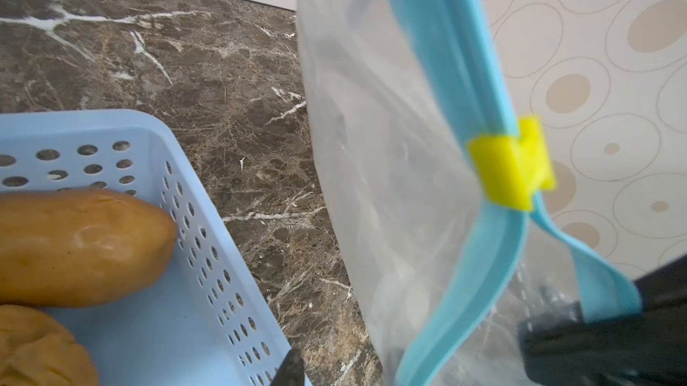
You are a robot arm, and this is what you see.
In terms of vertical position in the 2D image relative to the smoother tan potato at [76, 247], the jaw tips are further down.
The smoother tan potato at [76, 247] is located 0.143 metres from the end effector's fingertips.
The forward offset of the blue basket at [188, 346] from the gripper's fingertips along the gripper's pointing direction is 0.058 metres.
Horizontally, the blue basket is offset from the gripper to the left.
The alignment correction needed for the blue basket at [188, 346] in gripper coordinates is 0.107 metres to the left and 0.066 metres down.
